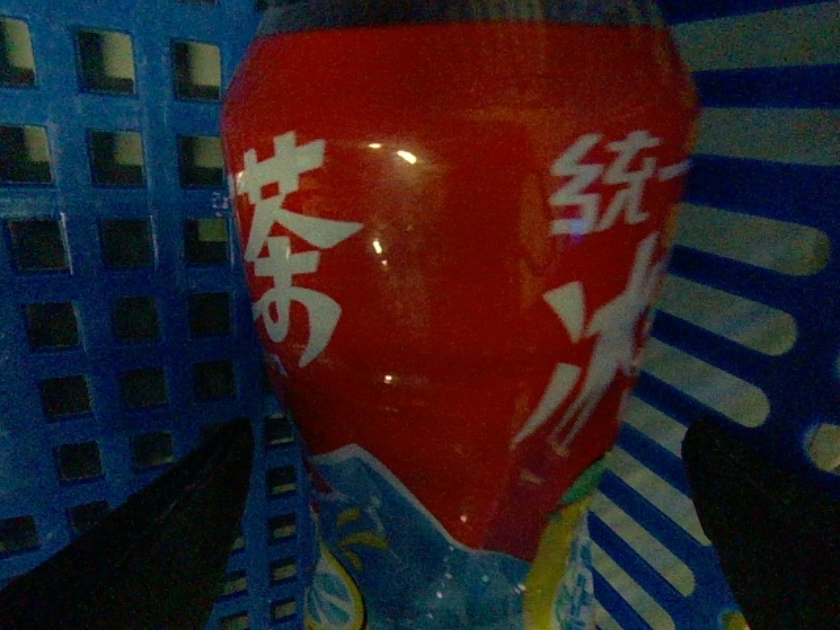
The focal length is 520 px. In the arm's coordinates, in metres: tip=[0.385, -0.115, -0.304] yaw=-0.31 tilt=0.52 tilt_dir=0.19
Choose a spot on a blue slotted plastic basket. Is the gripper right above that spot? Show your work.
Blue slotted plastic basket: at (126, 219)
Spot straight below the gripper: (461, 438)
Error right in the image ≈ -0.053 m
Error up in the image ≈ 0.040 m
Image right, in the arm's axes = (cos(yaw), sin(yaw)) = (cos(-0.31), sin(-0.31)) = (0.952, -0.305)
Image up, in the arm's axes = (-sin(yaw), cos(yaw)) = (0.305, 0.952)
Move = error right · image right + error up · image up = -0.053 · (0.952, -0.305) + 0.040 · (0.305, 0.952) = (-0.038, 0.054) m
Goal = tip + move = (0.385, -0.115) + (-0.038, 0.054) = (0.347, -0.061) m
Distance to move = √((-0.038)² + 0.054²) = 0.066 m
Lined up (within 0.02 m)? 0.066 ≥ 0.02, so no
